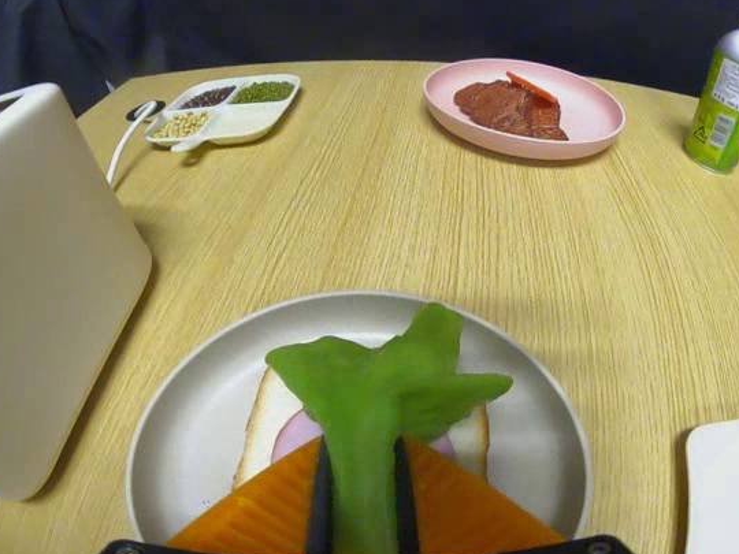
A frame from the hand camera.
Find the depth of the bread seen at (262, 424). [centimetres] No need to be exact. about 19 cm
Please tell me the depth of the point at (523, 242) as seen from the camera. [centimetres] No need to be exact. about 29 cm
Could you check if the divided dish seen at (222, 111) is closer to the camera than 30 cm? no
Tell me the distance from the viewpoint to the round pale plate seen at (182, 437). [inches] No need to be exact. about 8 in
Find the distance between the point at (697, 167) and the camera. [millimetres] about 361 mm
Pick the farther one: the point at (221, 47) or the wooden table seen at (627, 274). the point at (221, 47)
